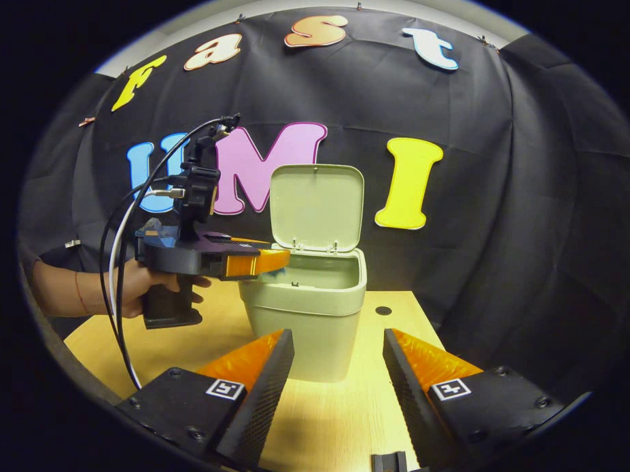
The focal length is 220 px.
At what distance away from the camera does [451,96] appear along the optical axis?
40.3cm

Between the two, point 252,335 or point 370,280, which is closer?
point 252,335

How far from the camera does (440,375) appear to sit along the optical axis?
2.76 inches

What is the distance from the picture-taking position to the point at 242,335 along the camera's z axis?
1.653 ft

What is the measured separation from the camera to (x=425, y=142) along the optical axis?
0.475 metres

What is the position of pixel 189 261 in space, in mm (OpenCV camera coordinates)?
(-114, 24, 172)

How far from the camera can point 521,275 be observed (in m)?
0.425

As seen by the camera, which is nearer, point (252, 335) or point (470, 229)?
point (252, 335)

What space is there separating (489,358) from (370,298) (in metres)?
0.553

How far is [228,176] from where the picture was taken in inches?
22.78

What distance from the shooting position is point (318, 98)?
0.468 m

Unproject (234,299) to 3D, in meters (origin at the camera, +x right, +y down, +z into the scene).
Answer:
(-0.286, 0.247, 0.699)

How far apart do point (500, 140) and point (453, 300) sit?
68.3cm

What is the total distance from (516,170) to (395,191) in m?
0.434

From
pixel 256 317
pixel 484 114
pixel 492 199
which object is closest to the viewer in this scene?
pixel 256 317

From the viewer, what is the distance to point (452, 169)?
0.498m

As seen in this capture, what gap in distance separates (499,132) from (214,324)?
109.4 cm

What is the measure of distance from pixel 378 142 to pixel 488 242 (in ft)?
1.701

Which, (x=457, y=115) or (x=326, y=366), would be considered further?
(x=457, y=115)

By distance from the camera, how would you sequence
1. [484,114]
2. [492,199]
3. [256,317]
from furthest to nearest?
[492,199], [484,114], [256,317]

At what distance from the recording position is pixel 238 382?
0.076 m

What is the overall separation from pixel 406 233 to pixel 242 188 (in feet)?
1.653

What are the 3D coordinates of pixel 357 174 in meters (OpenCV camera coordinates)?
(0.076, -0.132, 0.387)
